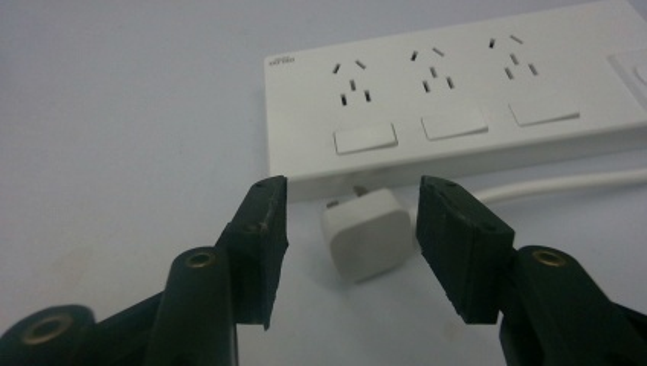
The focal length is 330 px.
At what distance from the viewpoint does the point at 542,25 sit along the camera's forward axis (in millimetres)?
190

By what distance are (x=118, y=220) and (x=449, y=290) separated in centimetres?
18.0

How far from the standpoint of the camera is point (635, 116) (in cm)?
15.7

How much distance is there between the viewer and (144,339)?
63mm

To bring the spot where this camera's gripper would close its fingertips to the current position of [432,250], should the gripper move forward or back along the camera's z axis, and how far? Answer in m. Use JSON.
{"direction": "back", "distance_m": 0.018}

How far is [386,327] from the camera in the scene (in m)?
0.145

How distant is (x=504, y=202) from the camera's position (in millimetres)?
163

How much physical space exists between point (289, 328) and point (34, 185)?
18.7cm

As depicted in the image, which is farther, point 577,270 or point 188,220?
point 188,220

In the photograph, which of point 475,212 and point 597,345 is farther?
point 475,212

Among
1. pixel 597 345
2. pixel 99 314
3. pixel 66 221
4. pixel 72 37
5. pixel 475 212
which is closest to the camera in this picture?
pixel 597 345

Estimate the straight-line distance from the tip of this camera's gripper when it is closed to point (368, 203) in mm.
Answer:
24

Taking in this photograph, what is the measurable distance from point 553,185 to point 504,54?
0.256 ft

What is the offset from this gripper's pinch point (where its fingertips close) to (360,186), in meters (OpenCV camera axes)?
(0.011, -0.007, 0.058)

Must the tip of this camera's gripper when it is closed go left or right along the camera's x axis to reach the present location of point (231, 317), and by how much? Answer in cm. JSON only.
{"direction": "left", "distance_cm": 2.5}

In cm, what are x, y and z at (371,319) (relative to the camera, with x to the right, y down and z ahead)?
(2.2, 6.0, 14.7)

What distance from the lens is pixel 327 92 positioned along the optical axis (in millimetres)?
182

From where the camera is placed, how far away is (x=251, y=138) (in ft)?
0.666

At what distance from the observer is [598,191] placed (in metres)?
0.163

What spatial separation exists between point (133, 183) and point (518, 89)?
22.2 centimetres

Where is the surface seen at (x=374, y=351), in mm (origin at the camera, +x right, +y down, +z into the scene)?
(22, 72, 141)

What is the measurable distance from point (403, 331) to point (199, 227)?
115 mm

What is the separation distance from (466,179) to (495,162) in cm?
1.6

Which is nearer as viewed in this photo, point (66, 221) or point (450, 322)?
point (450, 322)

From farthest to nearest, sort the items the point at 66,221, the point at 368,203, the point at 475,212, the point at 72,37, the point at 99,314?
the point at 72,37 > the point at 66,221 > the point at 99,314 > the point at 368,203 > the point at 475,212

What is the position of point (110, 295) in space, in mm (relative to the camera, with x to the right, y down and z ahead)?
(-108, 57, 167)

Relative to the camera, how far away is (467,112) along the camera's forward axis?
0.166 metres
